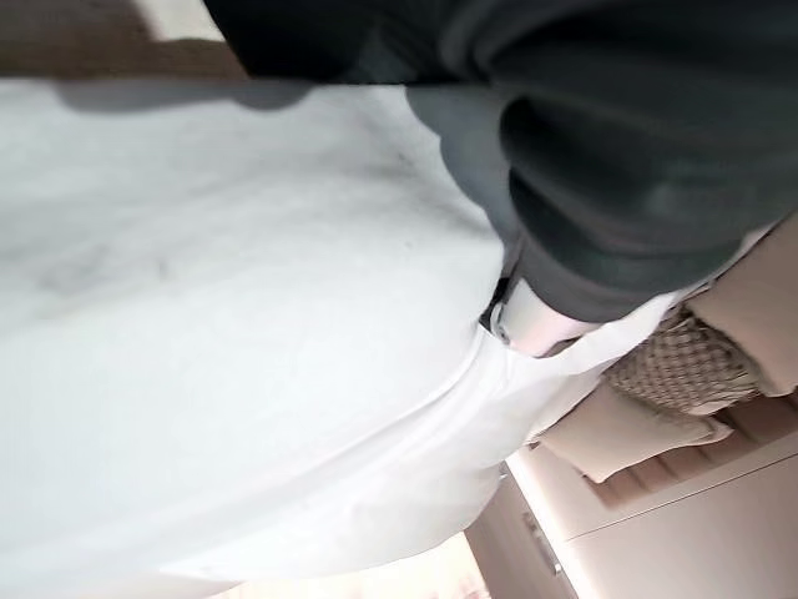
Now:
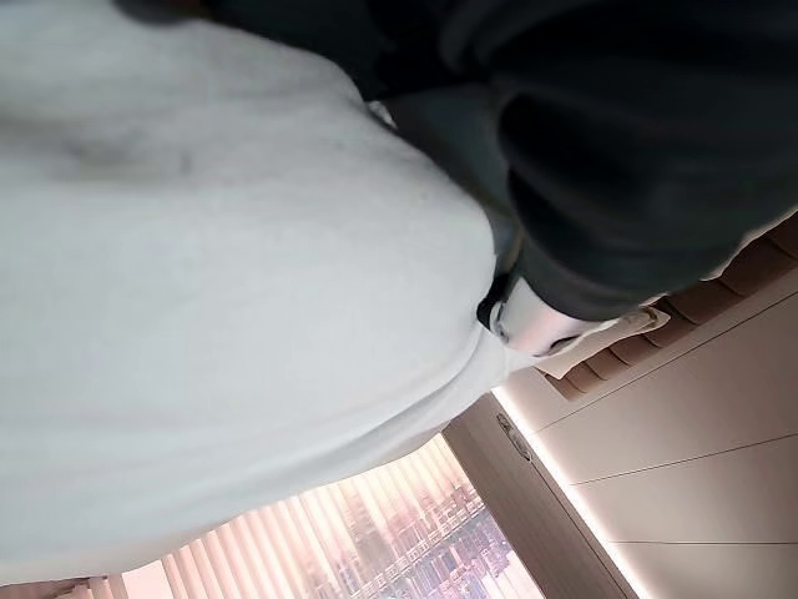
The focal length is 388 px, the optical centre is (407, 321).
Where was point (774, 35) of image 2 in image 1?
on the gripper
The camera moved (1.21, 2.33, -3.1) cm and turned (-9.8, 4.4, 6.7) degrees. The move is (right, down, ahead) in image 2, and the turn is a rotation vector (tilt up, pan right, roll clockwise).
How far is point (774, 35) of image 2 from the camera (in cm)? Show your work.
Same point in image 1: it moves with the camera, so can't triangulate
Depth by eye ~ 10.4 cm
